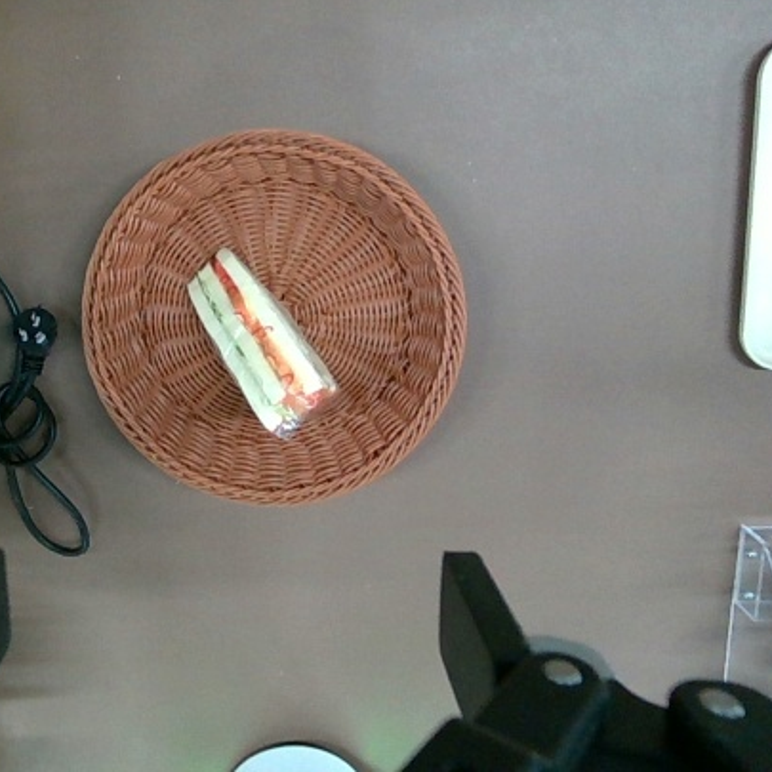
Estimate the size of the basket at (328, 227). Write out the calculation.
True span: about 29.0 cm
Opposite edges: (82, 305), (464, 329)
Span in the image = sqrt((464 - 82)^2 + (329 - 305)^2) = 383 px
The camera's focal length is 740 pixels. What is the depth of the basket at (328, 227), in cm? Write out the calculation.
Depth = focal length * true span / span in the image = 740 * 29.0 / 383 = 56.0 cm
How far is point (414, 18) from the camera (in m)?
0.56
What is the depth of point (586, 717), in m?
0.10
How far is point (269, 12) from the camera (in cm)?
56.5
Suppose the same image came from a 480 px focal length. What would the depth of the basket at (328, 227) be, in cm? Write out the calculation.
Depth = focal length * true span / span in the image = 480 * 29.0 / 383 = 36.3 cm
